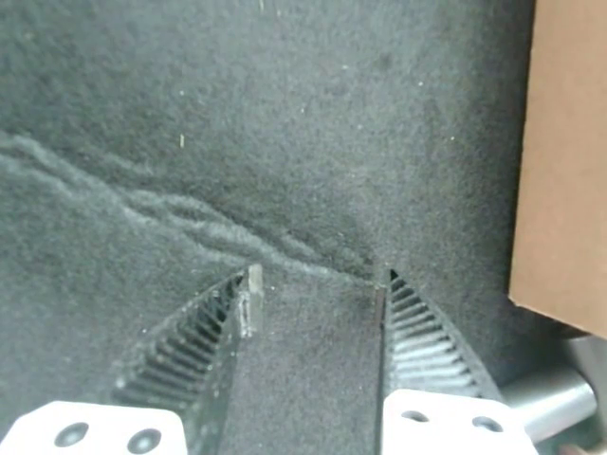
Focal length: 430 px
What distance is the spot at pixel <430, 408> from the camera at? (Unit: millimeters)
About 79 mm from the camera.

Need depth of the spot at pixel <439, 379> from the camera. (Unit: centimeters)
Looks like 9.1 cm.

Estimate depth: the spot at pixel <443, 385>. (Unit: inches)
3.6 in, roughly.

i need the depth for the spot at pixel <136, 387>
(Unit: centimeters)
Depth: 8.5 cm.

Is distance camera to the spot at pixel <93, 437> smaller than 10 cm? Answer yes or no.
yes

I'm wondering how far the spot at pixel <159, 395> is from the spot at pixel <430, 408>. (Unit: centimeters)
They're about 5.2 cm apart.

